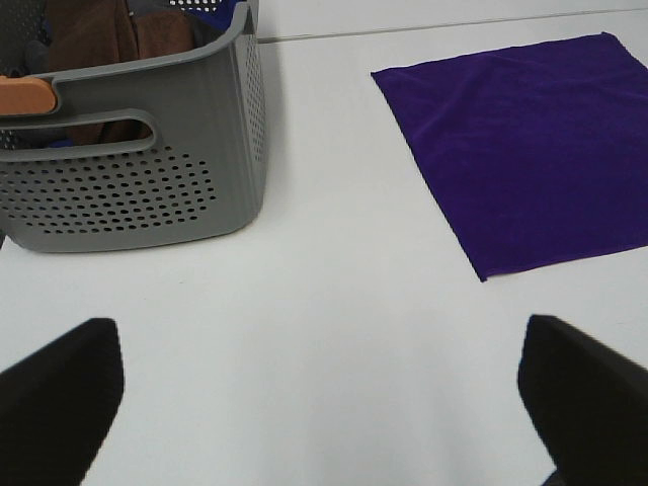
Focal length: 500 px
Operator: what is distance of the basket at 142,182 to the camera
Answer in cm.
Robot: 39.1 cm
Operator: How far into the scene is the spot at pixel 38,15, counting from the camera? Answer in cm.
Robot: 54.9 cm
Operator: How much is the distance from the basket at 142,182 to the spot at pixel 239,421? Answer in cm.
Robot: 19.3 cm
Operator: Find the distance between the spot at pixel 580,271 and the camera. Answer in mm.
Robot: 426 mm
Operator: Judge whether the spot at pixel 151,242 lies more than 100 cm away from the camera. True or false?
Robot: False
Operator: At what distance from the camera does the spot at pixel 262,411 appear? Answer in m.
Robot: 0.359 m
